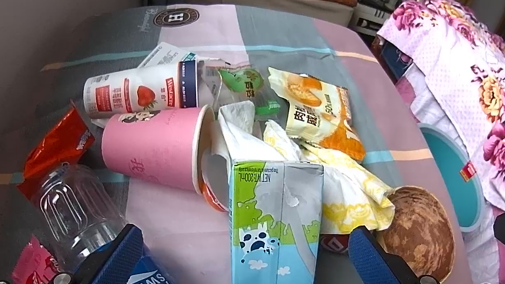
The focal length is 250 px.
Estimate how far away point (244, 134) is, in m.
0.199
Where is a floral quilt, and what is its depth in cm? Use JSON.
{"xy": [441, 47], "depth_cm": 49.2}
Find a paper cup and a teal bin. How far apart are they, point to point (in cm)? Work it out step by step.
Paper cup: at (160, 148), depth ≈ 17.4 cm
Teal bin: at (451, 157), depth ≈ 41.6 cm
Difference in the image plane ≈ 51.3 cm
Depth difference = 41.6 - 17.4 = 24.2 cm
Total distance = √(difference in the image plane² + depth difference²) = √(51.3² + 24.2²) = 56.7 cm
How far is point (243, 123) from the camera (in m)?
0.232
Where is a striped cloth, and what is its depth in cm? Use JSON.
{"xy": [102, 47], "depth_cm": 32.8}
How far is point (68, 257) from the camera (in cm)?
12.3
